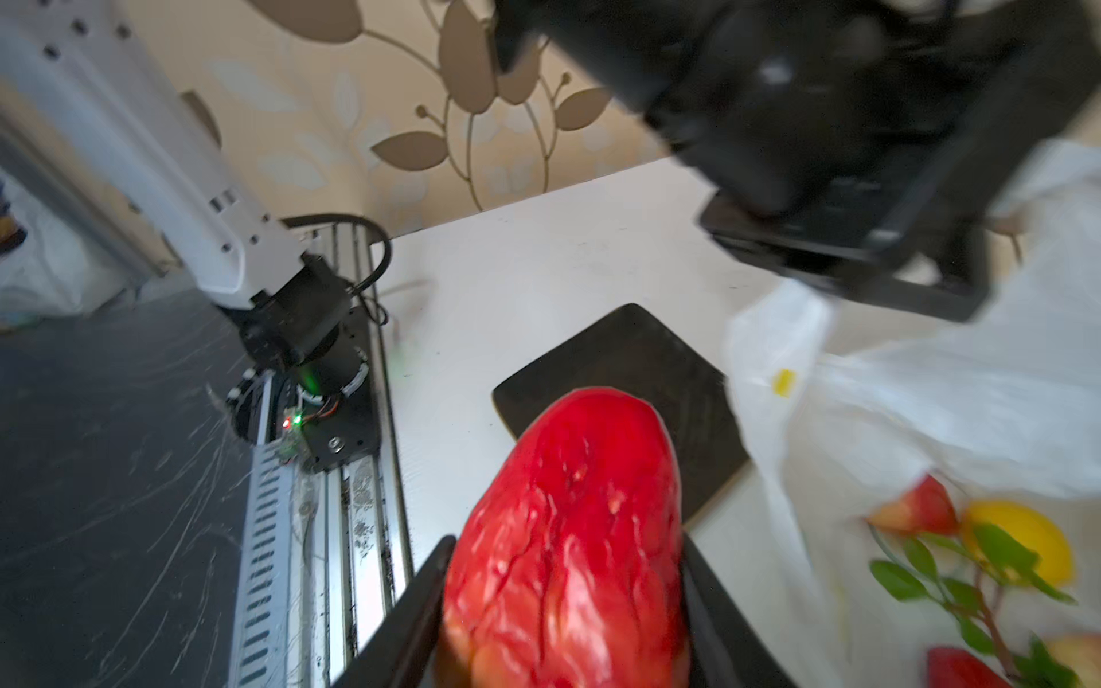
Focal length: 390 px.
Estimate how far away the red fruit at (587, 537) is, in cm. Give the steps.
Actual size: about 4.6 cm
Opposite edges: (461, 537), (681, 537)
Size in the image = 681 - 461 = 220 px
Distance = focal length * actual size / size in the image = 390 * 4.6 / 220 = 8.2 cm
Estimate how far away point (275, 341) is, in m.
0.32
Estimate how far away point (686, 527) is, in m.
0.31
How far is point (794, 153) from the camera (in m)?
0.11
